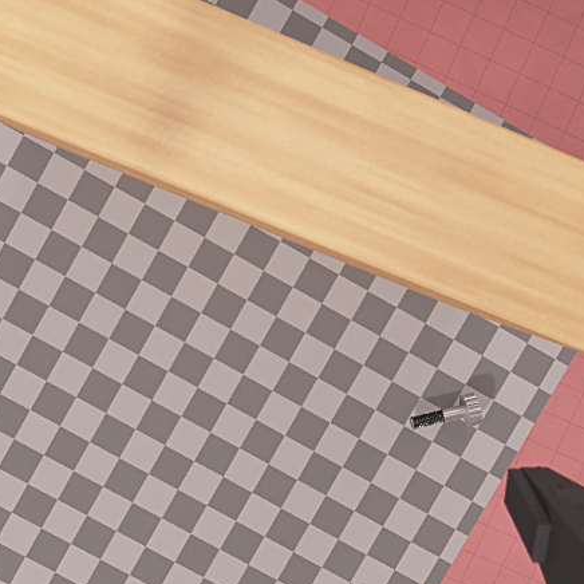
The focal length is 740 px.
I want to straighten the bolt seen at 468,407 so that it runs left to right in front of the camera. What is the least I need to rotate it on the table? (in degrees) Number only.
13
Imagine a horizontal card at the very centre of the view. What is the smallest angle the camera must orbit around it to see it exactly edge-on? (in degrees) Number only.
84
